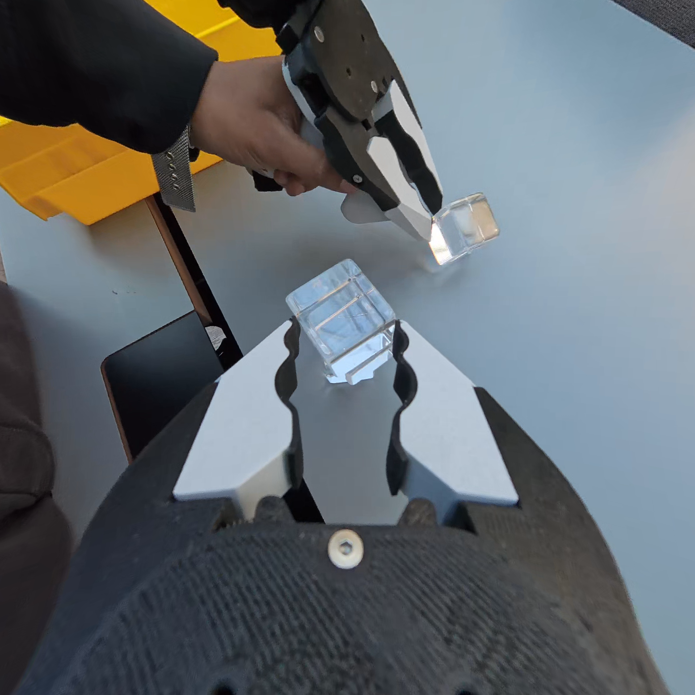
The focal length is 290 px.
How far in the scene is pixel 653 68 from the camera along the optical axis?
0.315 metres

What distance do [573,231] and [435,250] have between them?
0.132m

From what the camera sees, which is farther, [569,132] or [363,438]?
[569,132]

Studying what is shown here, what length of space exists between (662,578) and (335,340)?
10.13 inches

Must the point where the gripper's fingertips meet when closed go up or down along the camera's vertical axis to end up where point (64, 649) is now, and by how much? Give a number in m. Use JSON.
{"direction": "down", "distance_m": 0.058}

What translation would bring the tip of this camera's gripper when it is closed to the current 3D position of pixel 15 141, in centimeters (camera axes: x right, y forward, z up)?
(-25.1, 6.8, 14.1)

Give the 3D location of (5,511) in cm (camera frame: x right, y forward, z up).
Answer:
(-22.9, 19.5, -11.0)

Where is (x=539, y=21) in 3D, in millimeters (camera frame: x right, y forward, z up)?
(232, 353, 395)

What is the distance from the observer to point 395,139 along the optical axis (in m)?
0.204

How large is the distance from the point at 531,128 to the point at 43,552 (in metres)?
0.560

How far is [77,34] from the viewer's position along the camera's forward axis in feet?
0.453

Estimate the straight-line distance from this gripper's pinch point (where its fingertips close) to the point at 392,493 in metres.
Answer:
0.134

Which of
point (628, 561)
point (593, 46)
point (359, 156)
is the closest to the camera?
point (359, 156)

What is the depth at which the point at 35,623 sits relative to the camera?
18.6cm

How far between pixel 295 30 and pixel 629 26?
0.463 m

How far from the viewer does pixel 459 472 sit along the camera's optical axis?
0.218 ft

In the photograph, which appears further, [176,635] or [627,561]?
[627,561]

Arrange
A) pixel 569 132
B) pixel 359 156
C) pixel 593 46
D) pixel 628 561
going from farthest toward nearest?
1. pixel 593 46
2. pixel 569 132
3. pixel 628 561
4. pixel 359 156

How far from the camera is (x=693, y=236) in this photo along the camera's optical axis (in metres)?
0.253

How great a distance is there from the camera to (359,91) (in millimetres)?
160

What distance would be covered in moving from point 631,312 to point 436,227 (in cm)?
17.2

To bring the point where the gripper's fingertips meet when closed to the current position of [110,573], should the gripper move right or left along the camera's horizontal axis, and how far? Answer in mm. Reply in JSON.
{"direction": "left", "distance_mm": 41}

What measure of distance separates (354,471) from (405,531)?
0.578 feet

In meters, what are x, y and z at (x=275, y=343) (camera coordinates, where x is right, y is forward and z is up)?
(-0.027, 0.111, 0.001)

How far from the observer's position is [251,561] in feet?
0.158

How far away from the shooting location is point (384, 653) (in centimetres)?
3.9

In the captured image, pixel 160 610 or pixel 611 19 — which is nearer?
pixel 160 610
